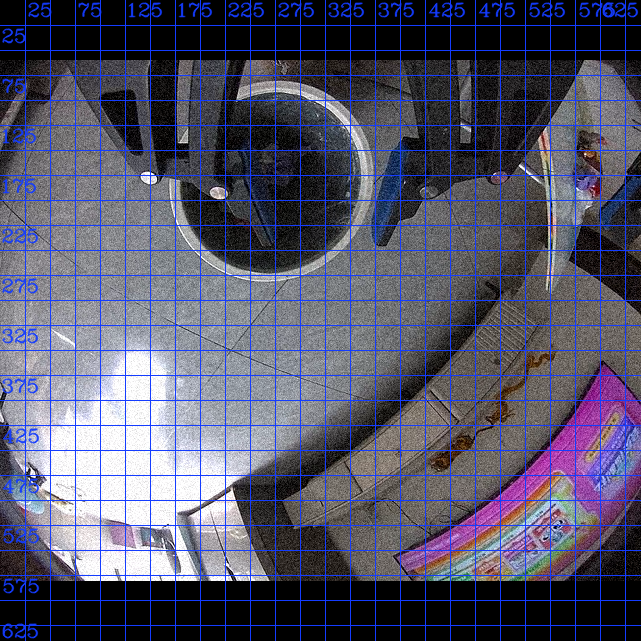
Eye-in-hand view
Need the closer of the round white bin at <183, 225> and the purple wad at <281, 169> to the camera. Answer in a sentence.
The round white bin is closest.
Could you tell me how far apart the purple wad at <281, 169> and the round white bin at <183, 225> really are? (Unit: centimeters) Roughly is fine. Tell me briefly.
Just about 23 cm.
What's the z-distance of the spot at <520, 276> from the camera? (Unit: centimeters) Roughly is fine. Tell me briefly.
Maybe 121 cm.
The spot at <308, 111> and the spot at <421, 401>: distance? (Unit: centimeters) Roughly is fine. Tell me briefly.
120 cm or so.
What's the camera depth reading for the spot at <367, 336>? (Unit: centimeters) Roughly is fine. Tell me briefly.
87 cm, roughly.
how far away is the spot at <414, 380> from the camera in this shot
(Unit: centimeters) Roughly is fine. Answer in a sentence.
I'd say 125 cm.
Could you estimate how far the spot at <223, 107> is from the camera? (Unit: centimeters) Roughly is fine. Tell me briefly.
4 cm or so.
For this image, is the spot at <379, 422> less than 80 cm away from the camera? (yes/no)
No
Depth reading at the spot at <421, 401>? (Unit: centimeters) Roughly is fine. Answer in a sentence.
I'd estimate 107 cm.
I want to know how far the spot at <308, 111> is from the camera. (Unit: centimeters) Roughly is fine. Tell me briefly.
Around 24 cm.
